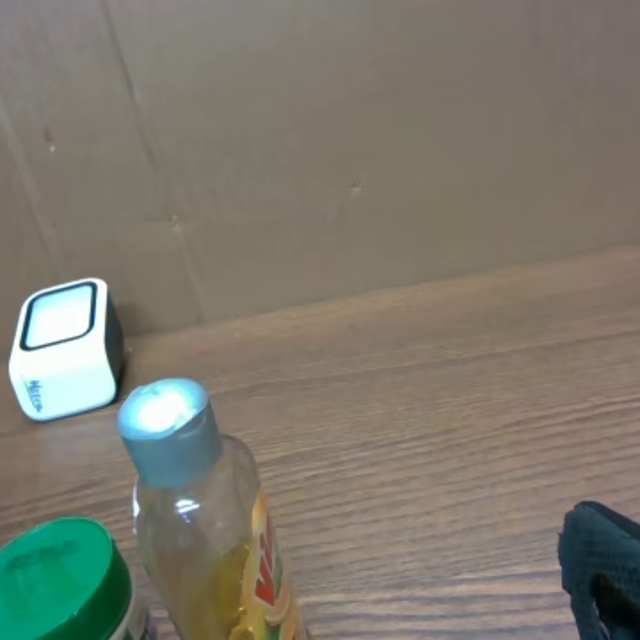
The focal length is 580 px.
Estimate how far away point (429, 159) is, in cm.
56.8
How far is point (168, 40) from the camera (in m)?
0.54
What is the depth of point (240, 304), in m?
0.65
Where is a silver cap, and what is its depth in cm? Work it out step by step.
Pixel: (168, 424)
Opposite edges: (153, 382), (185, 484)
Span in pixels = sqrt((185 - 153)**2 + (484 - 382)**2) = 107 px
Real span ~ 3.5 cm
Distance from the camera = focal length * real span / span in pixels = 580 * 3.5 / 107 = 19.0 cm
